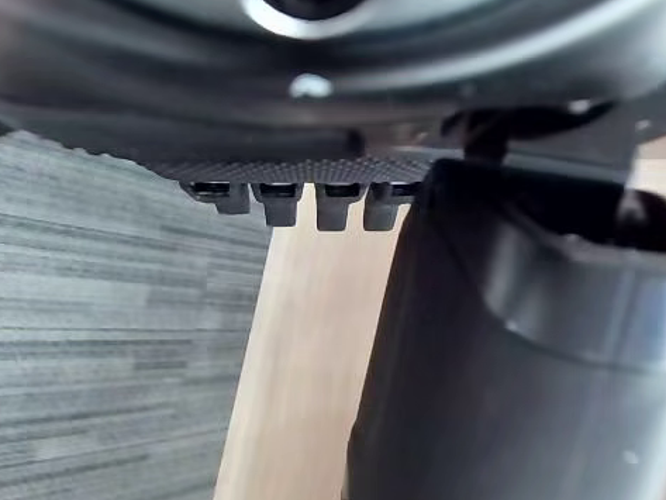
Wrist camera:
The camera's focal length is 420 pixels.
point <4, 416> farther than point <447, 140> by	19 in
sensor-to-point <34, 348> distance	22 in
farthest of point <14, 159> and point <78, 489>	point <78, 489>
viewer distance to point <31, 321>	21 in
